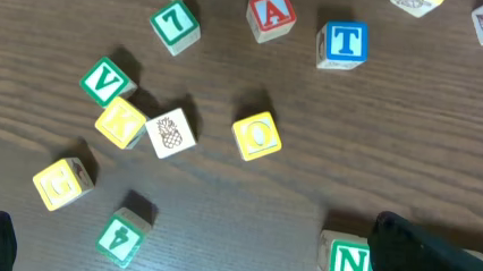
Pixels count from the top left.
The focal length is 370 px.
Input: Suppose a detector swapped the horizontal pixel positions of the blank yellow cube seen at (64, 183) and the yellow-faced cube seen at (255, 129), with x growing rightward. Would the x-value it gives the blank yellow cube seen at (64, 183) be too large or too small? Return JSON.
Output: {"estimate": "too large"}
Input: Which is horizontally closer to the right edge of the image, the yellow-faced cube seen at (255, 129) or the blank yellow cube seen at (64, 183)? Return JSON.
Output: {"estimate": "the yellow-faced cube"}
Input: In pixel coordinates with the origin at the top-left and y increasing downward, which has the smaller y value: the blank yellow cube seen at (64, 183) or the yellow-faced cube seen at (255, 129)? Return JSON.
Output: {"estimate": "the yellow-faced cube"}
